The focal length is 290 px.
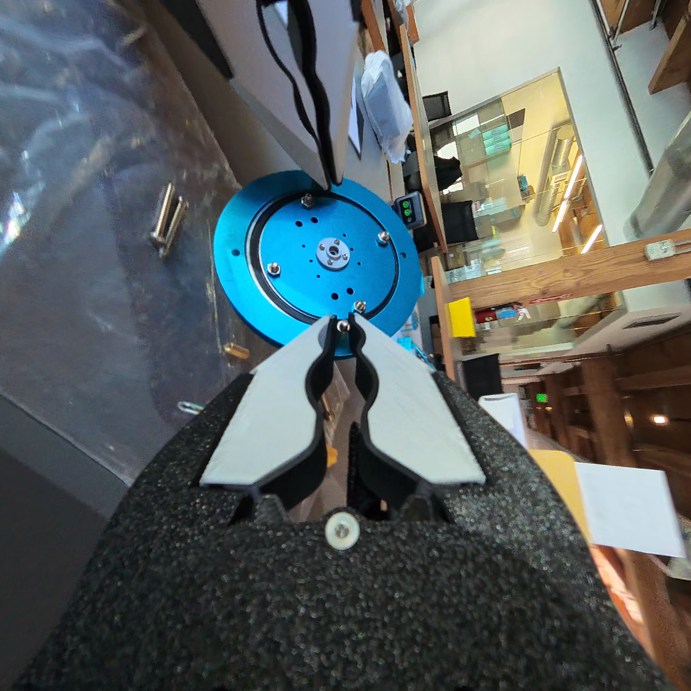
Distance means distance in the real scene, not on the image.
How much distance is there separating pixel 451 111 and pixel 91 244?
228.46 inches

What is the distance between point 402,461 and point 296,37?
20.3cm

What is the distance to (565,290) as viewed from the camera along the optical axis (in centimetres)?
227.6

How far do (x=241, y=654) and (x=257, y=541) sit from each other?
0.53 inches

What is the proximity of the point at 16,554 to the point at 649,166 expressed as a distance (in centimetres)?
505.7

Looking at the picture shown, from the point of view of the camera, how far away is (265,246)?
0.153 meters

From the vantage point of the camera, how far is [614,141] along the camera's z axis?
3.468 meters

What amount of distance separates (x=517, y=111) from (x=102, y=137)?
598.7cm

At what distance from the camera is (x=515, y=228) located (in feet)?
14.074

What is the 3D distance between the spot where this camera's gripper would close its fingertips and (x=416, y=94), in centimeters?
218.4

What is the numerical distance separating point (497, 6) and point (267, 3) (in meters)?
7.081

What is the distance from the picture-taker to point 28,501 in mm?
93

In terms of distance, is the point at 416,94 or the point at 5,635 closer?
the point at 5,635

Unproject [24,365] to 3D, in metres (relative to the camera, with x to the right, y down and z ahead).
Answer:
(-0.107, 0.007, 0.097)

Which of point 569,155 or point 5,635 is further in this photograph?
point 569,155

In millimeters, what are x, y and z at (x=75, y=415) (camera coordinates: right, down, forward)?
(-99, 26, 107)

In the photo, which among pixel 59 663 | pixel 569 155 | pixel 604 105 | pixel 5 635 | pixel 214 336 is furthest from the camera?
pixel 569 155

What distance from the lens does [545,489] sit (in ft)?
0.202

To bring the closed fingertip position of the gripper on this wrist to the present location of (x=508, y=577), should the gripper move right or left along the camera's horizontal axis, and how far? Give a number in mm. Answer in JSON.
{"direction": "right", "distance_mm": 27}

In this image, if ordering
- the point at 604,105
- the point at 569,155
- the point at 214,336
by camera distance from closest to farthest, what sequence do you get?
the point at 214,336 < the point at 604,105 < the point at 569,155

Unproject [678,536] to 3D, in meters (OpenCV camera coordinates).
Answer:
(1.039, 0.596, 0.903)

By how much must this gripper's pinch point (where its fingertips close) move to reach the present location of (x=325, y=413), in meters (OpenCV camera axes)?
(-0.016, 0.075, 0.102)

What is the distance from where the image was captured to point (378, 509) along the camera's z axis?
28.3cm

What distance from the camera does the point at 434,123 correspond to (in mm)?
4810

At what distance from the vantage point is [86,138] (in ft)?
0.408

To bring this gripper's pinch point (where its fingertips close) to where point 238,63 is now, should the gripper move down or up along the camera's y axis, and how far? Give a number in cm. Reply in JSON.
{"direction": "up", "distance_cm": 9.8}
